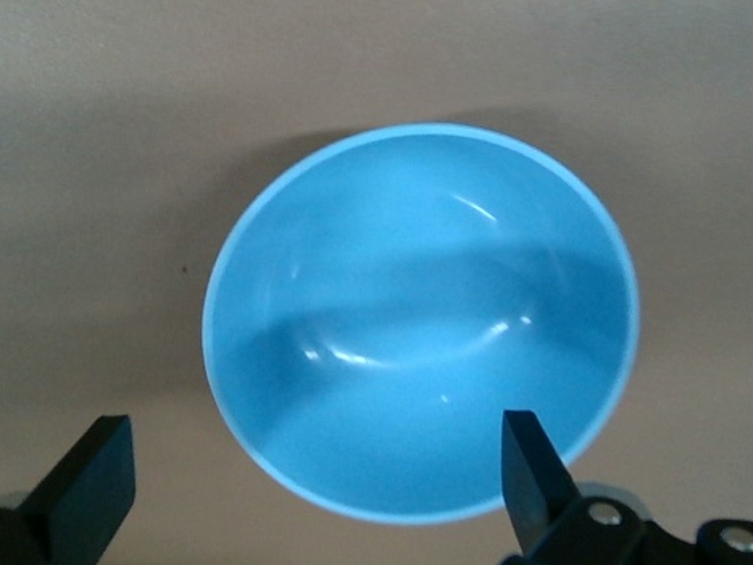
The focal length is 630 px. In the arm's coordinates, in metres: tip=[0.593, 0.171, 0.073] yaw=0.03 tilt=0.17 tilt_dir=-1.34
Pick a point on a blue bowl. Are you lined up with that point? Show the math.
Blue bowl: pixel (428, 280)
Going straight down, the gripper lands at: (325, 307)
Offset right in the image ≈ 0.039 m
Offset up in the image ≈ 0.009 m
Image right, in the arm's axes = (cos(yaw), sin(yaw)) = (cos(0.03), sin(0.03)) = (1.000, 0.030)
Image up, in the arm's axes = (-sin(yaw), cos(yaw)) = (-0.030, 1.000)
Move = offset right × image right + offset up × image up = 0.039 × (1.000, 0.030) + 0.009 × (-0.030, 1.000) = (0.039, 0.010) m
Goal = tip + move = (0.593, 0.171) + (0.039, 0.010) = (0.632, 0.181) m
Distance to move = √(0.039² + 0.010²) = 0.040 m
Lined up (within 0.02 m)? 0.040 ≥ 0.02, so no
